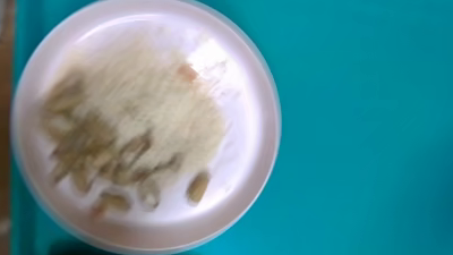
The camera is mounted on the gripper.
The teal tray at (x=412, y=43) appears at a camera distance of 289 millimeters.
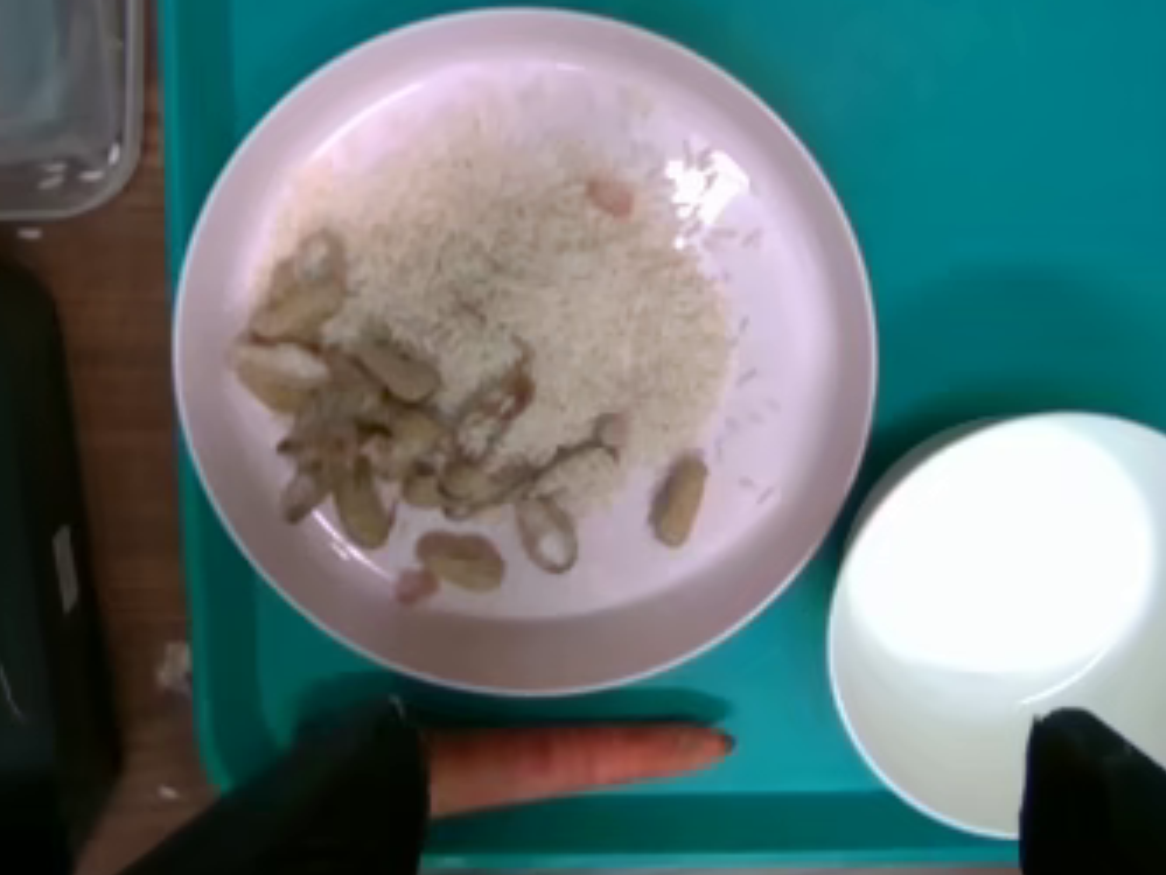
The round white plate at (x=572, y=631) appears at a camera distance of 329 millimeters.
